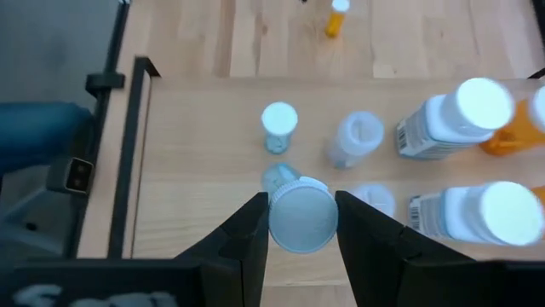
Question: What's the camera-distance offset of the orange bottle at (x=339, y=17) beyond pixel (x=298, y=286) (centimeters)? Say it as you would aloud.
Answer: eighteen centimetres

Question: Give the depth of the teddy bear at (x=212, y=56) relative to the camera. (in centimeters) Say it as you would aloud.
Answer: no teddy bear in view

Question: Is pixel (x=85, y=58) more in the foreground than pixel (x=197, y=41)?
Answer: no

